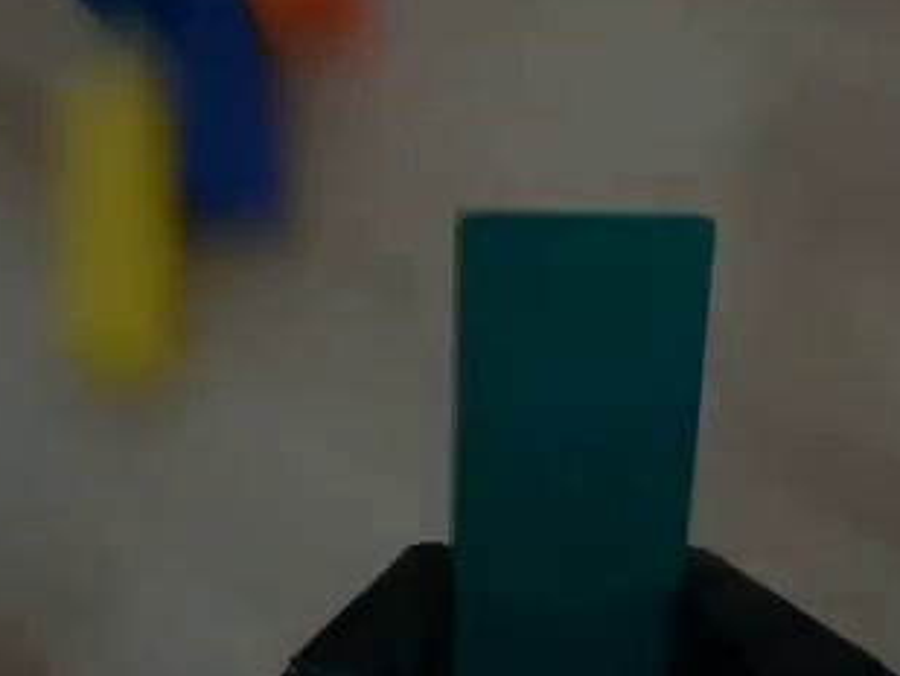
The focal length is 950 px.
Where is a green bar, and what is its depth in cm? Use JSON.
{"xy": [586, 287], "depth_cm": 8.7}
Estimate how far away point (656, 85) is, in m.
0.23
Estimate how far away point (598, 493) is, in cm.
9.2
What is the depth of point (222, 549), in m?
0.22
